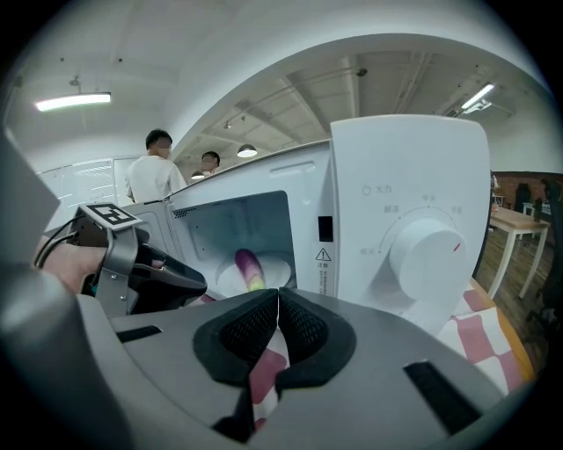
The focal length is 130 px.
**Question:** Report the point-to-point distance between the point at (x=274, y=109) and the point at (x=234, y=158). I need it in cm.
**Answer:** 268 centimeters.

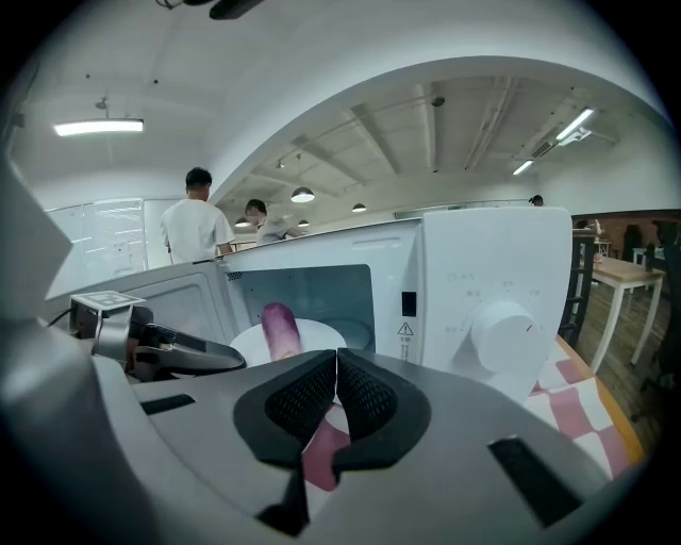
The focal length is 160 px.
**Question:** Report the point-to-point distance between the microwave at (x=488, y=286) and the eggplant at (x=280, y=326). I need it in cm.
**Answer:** 21 centimeters.

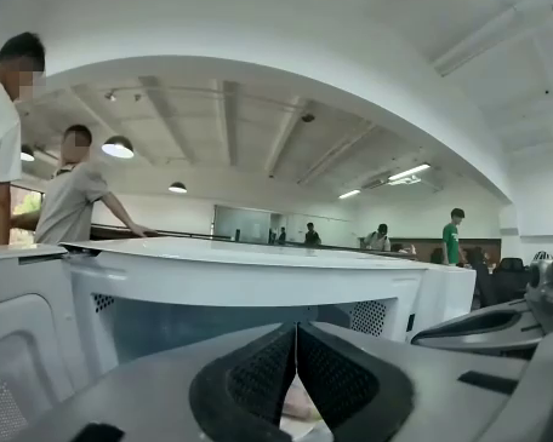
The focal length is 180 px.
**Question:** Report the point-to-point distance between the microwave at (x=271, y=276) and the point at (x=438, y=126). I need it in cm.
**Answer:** 268 centimeters.

